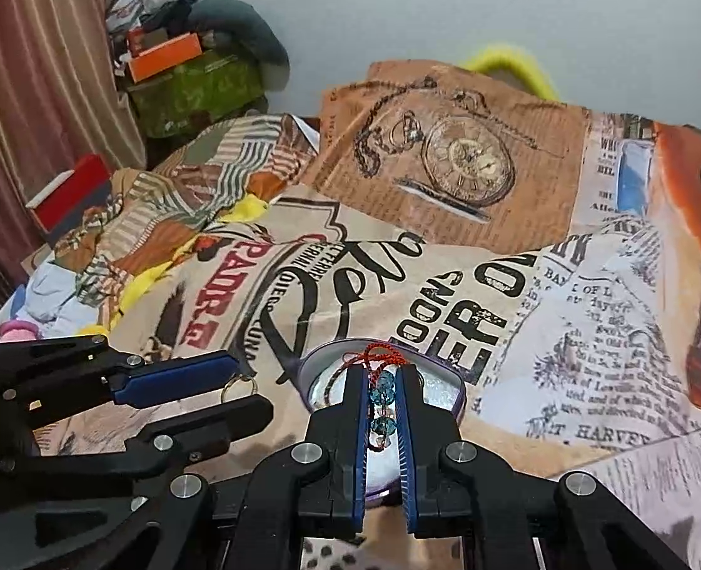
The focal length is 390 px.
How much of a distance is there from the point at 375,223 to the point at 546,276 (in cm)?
22.6

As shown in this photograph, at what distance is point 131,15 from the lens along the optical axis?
120.1 cm

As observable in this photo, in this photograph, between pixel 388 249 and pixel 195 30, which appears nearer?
pixel 388 249

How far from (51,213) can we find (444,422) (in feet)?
3.96

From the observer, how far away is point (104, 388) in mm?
138

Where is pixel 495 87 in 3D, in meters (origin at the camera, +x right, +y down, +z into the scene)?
(0.236, -0.328, 0.549)

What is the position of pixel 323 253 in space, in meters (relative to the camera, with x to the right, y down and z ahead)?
(-0.025, -0.028, 0.351)

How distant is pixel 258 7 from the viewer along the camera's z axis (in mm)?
1289

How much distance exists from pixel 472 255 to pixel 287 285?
191mm

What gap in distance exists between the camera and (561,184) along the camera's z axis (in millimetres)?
463

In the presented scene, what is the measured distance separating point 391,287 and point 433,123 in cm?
27.6

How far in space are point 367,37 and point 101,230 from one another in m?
1.11

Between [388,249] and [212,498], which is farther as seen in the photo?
[388,249]

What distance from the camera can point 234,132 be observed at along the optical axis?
97.9cm

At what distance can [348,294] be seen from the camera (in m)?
0.31

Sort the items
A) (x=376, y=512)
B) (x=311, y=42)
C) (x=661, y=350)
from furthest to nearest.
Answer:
(x=311, y=42) → (x=661, y=350) → (x=376, y=512)

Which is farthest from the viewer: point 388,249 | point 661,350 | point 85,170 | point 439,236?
point 85,170

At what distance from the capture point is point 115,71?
1.24 m

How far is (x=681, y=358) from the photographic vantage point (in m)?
0.21

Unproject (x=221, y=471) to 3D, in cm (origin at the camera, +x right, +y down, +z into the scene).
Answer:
(-8.6, 12.2, 22.3)

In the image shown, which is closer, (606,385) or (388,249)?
(606,385)

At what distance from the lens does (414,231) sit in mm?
440

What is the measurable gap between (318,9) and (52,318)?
4.432 ft
